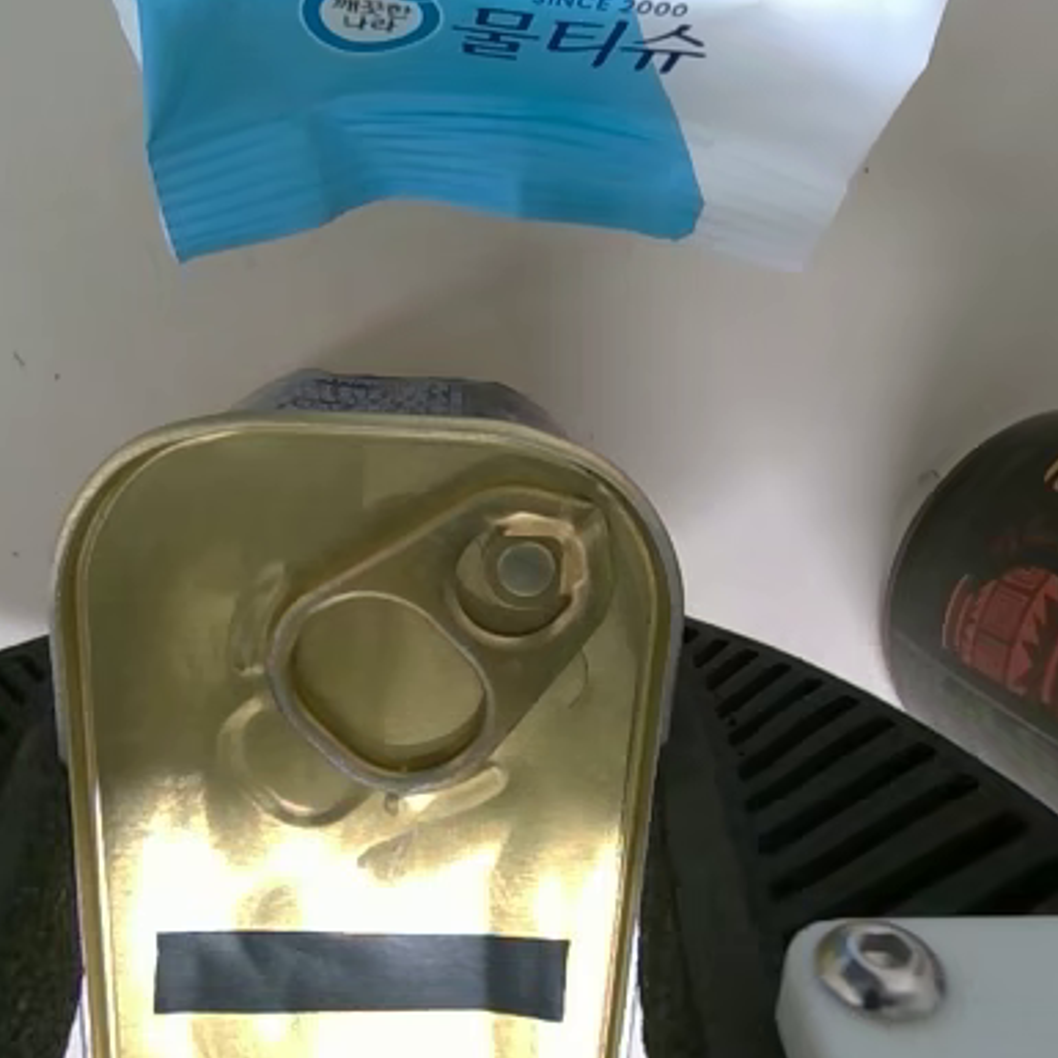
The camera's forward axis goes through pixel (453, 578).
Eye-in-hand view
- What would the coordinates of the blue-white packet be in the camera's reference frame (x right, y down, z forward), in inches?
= (0.9, -2.0, 4.4)
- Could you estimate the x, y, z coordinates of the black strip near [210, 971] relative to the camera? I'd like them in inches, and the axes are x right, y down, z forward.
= (-0.9, 1.4, 3.9)
